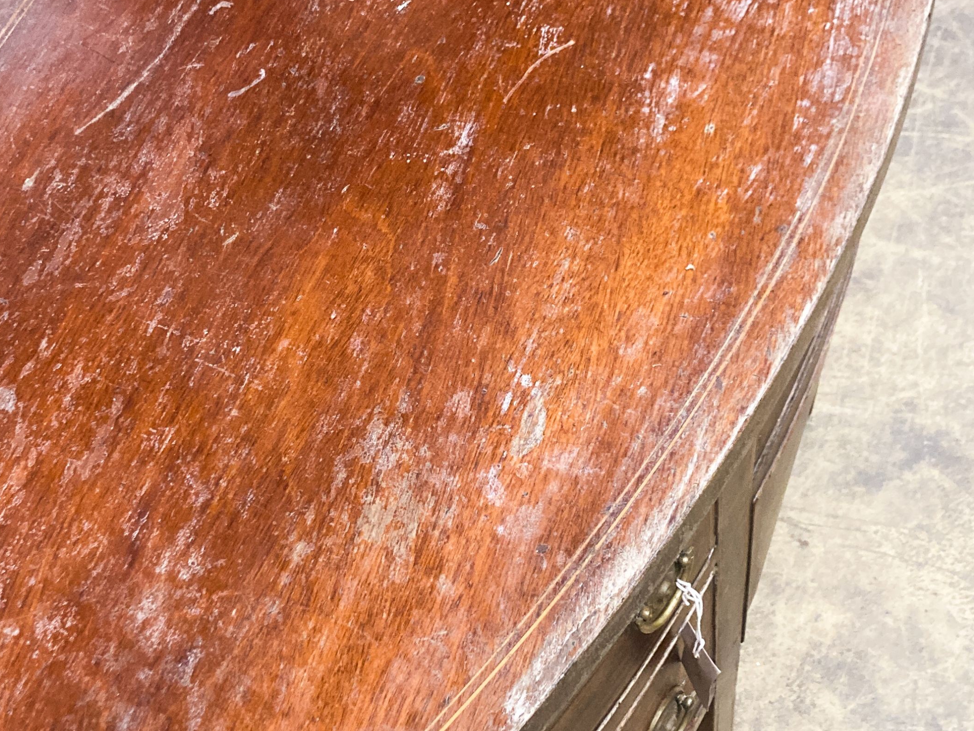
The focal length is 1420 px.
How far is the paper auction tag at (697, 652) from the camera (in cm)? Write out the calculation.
Edges: (678, 577), (709, 703)
True size ~ 8.8 cm
Size in pixels = sqrt((709 - 678)**2 + (703 - 577)**2) = 130 px
Depth = focal length * true size / size in pixels = 1420 * 8.8 / 130 = 96.1 cm
